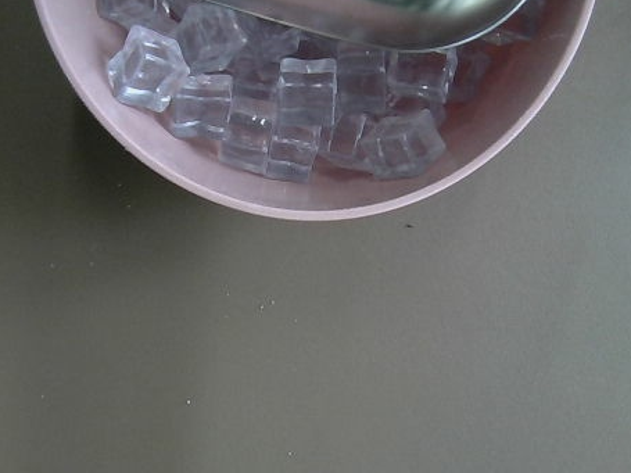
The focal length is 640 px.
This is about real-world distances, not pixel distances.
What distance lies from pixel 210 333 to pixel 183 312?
0.68 inches

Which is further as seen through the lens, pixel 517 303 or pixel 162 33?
pixel 517 303

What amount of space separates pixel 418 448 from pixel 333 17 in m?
0.22

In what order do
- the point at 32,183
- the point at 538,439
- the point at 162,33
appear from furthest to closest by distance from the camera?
1. the point at 538,439
2. the point at 32,183
3. the point at 162,33

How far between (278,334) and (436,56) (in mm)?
155

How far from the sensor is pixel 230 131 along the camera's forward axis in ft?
0.90

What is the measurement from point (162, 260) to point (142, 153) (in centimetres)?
10.8

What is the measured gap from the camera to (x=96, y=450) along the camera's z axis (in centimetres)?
32.6

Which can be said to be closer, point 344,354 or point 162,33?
point 162,33

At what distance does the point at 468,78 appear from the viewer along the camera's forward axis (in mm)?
282

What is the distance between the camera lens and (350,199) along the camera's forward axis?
250 mm

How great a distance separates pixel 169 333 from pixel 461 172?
17.4cm

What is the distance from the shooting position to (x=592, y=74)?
1.088ft

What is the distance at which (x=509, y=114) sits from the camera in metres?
0.24

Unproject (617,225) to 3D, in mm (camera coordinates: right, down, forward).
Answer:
(154, -5, 336)

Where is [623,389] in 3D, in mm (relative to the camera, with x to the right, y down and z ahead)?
(162, 80, 340)

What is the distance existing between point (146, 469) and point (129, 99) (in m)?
0.19

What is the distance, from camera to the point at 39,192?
319 mm

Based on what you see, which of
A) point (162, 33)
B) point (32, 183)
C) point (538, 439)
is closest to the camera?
point (162, 33)

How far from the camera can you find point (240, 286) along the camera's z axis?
0.33 meters

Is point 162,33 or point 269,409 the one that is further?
point 269,409

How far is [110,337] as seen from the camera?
1.063 ft

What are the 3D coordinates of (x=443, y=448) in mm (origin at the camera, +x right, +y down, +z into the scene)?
(67, 112, 337)
